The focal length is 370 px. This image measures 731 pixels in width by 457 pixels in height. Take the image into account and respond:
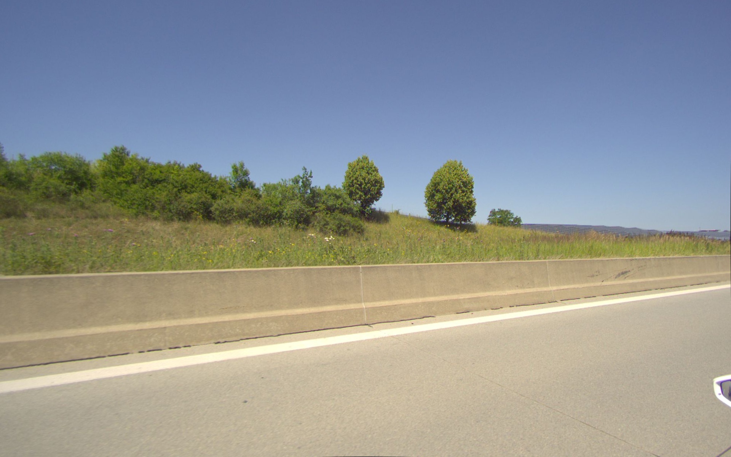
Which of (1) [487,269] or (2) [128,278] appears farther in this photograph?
(1) [487,269]

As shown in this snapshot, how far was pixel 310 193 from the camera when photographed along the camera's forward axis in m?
36.9

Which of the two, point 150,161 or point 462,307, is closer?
point 462,307

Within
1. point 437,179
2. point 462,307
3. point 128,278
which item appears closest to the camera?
point 128,278

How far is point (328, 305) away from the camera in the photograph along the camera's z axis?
587cm

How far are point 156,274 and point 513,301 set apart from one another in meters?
6.70

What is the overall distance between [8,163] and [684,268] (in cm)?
3916

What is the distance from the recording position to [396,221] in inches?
1672

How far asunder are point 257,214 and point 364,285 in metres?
28.2

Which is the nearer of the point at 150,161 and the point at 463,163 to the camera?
the point at 150,161

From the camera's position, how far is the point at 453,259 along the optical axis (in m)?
7.50

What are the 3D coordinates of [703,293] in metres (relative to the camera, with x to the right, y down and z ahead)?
(8.74, 1.54, 9.76)

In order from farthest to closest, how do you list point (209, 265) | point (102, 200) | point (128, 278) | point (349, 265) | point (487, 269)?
point (102, 200), point (487, 269), point (349, 265), point (209, 265), point (128, 278)

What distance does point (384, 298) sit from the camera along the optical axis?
21.2ft

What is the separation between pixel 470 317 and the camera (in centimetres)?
656

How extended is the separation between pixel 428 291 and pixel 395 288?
0.73 metres

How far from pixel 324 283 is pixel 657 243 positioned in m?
12.3

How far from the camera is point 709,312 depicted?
289 inches

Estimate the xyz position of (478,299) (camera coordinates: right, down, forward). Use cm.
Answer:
(219, 131, 749)

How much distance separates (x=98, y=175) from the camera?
31.3 metres

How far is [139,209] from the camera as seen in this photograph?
1157 inches

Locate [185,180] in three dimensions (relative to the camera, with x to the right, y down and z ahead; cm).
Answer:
(-1554, -412, 3182)

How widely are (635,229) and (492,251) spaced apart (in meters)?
7.76
